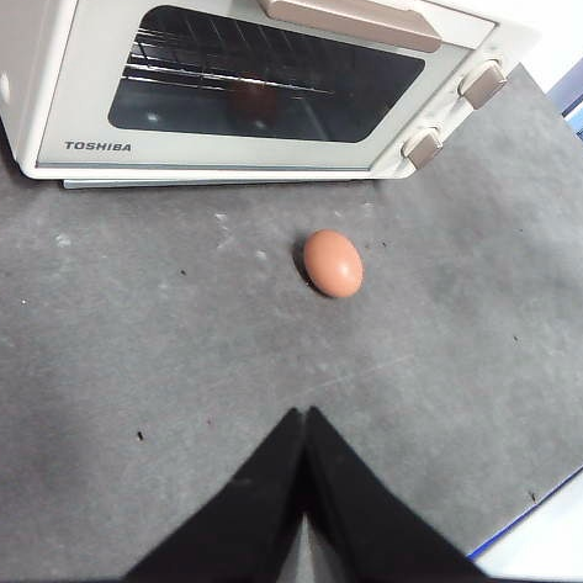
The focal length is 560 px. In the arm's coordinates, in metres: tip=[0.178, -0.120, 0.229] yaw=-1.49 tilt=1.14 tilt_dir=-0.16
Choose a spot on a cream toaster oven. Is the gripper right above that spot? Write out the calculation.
Cream toaster oven: pixel (127, 89)
Spot straight below the gripper: below the image
Gap right in the image ≈ -0.066 m
Gap up in the image ≈ 0.235 m
Image right, in the arm's axes = (cos(yaw), sin(yaw)) = (cos(-1.49), sin(-1.49)) = (0.081, -0.997)
Image up, in the arm's axes = (-sin(yaw), cos(yaw)) = (0.997, 0.081)
Move = gap right × image right + gap up × image up = -0.066 × (0.081, -0.997) + 0.235 × (0.997, 0.081) = (0.229, 0.085) m
New position = tip + move = (0.178, -0.120) + (0.229, 0.085) = (0.407, -0.035) m
Distance to move = √(0.229² + 0.085²) = 0.244 m
Lined up (within 0.02 m)? 0.244 ≥ 0.02, so no
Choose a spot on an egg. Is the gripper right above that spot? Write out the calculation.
Egg: pixel (333, 261)
Spot straight below the gripper: below the image
Gap right in the image ≈ 0.112 m
Gap up in the image ≈ 0.247 m
Image right, in the arm's axes = (cos(yaw), sin(yaw)) = (cos(-1.49), sin(-1.49)) = (0.081, -0.997)
Image up, in the arm's axes = (-sin(yaw), cos(yaw)) = (0.997, 0.081)
Move = gap right × image right + gap up × image up = 0.112 × (0.081, -0.997) + 0.247 × (0.997, 0.081) = (0.255, -0.092) m
New position = tip + move = (0.178, -0.120) + (0.255, -0.092) = (0.433, -0.212) m
Distance to move = √(0.255² + (-0.092)²) = 0.271 m
Lined up (within 0.02 m)? 0.271 ≥ 0.02, so no
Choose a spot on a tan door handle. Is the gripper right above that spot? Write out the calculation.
Tan door handle: pixel (340, 12)
Spot straight below the gripper: below the image
Gap right in the image ≈ 0.023 m
Gap up in the image ≈ 0.243 m
Image right, in the arm's axes = (cos(yaw), sin(yaw)) = (cos(-1.49), sin(-1.49)) = (0.081, -0.997)
Image up, in the arm's axes = (-sin(yaw), cos(yaw)) = (0.997, 0.081)
Move = gap right × image right + gap up × image up = 0.023 × (0.081, -0.997) + 0.243 × (0.997, 0.081) = (0.244, -0.003) m
New position = tip + move = (0.178, -0.120) + (0.244, -0.003) = (0.422, -0.123) m
Distance to move = √(0.244² + (-0.003)²) = 0.244 m
Lined up (within 0.02 m)? 0.244 ≥ 0.02, so no
